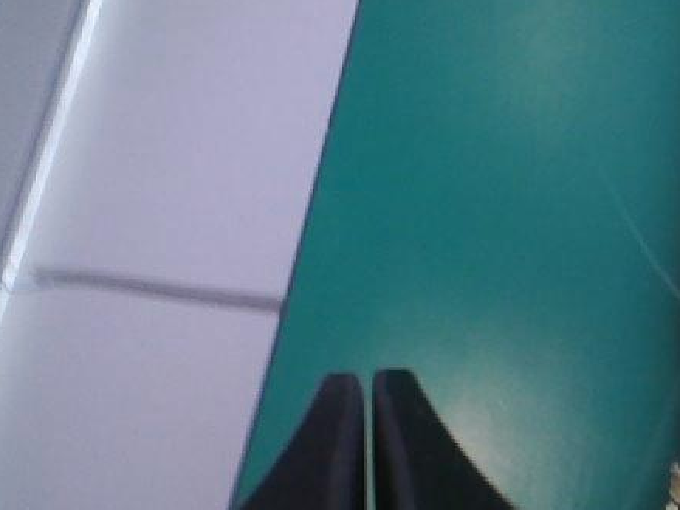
### Estimate how far the teal-green cover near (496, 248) sits to the left or right of the gripper tips.
5.9 cm right.

### Would the teal-green cover remain out ahead of the end effector after it moves 30 cm forward? True or false?
False.

